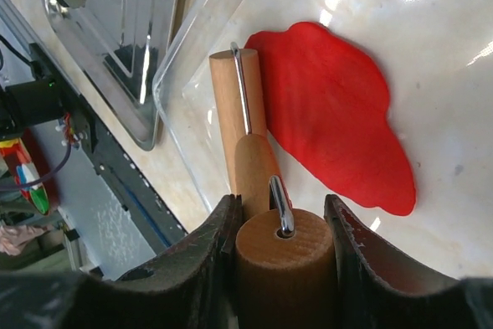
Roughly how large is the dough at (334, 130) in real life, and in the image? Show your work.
Actual size: about 10.8 cm
Edge pixels: (304, 21), (355, 203)
Size in pixels = sqrt((355 - 304)^2 + (203 - 21)^2) = 189 px
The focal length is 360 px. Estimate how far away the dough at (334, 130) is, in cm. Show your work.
Distance from the camera = focal length * actual size / size in pixels = 360 * 10.8 / 189 = 20.6 cm
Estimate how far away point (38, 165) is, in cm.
80.7
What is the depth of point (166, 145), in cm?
38.1
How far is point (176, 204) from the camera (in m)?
0.423
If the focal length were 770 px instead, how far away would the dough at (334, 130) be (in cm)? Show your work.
Distance from the camera = focal length * actual size / size in pixels = 770 * 10.8 / 189 = 44.0 cm
